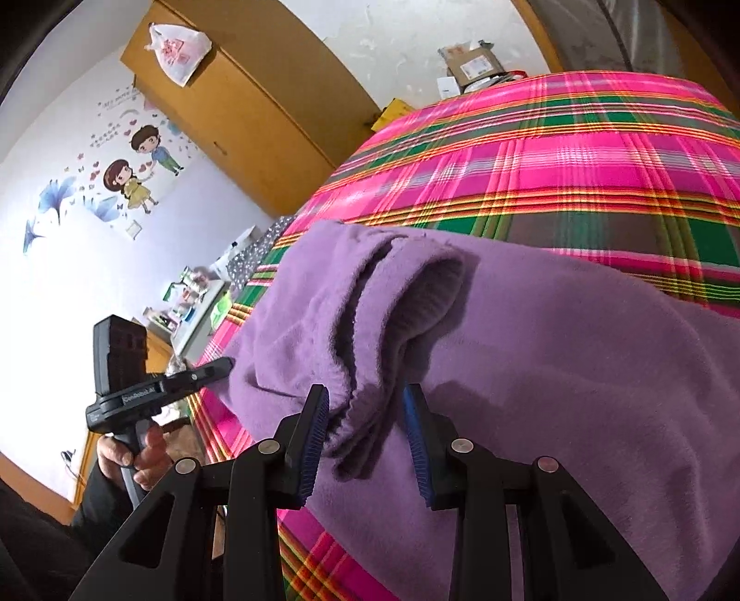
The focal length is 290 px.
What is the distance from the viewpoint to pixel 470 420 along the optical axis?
0.111 metres

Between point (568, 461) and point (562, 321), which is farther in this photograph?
point (562, 321)

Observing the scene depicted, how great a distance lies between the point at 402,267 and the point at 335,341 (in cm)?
5.2

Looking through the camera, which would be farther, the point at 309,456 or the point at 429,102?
the point at 429,102

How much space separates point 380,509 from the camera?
109mm

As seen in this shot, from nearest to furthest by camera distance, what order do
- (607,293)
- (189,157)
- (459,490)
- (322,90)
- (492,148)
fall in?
(459,490)
(607,293)
(492,148)
(322,90)
(189,157)

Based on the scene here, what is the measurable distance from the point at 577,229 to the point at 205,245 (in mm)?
1759

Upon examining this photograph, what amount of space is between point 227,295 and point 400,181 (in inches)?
23.74

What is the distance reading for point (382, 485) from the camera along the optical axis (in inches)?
4.56

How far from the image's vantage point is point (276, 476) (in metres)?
0.068

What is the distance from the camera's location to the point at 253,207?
5.290 feet

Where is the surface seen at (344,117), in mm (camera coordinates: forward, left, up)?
(1114, 119, 956)

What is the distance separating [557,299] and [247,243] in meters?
1.497

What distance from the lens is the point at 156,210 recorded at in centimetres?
121.8

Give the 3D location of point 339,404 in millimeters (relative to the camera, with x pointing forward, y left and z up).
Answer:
(137, 15, -43)

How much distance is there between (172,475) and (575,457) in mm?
131

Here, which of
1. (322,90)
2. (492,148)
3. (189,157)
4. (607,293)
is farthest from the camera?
(189,157)

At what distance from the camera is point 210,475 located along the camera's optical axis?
64 millimetres

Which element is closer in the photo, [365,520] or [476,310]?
[365,520]

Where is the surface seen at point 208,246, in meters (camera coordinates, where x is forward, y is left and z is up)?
(1.471, 0.957, 0.430)

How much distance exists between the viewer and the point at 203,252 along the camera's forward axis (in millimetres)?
1457

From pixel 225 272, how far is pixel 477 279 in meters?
1.520

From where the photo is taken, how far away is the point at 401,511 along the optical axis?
4.06 inches
